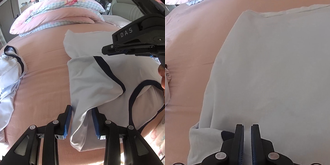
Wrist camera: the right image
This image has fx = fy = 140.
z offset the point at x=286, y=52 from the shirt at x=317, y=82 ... 58 millimeters
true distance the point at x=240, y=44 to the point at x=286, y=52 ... 81 millimeters
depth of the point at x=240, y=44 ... 239 millimeters
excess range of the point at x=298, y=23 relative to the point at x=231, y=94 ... 72 millimeters
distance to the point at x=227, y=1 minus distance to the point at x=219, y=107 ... 376 millimeters
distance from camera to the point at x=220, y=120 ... 156 millimeters
